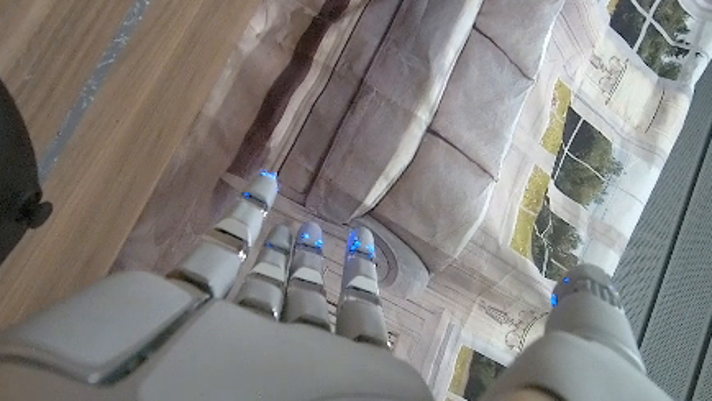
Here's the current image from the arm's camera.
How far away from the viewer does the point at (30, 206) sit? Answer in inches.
Roughly 8.1in from the viewpoint.
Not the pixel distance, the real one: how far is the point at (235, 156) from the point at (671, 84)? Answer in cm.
I'd say 91.9cm.
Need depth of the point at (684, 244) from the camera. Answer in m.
It's 1.376m away.
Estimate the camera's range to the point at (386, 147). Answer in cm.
The point at (386, 147) sits about 56.1cm away.
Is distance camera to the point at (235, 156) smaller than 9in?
no
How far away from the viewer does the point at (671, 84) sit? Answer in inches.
That's 32.5in.
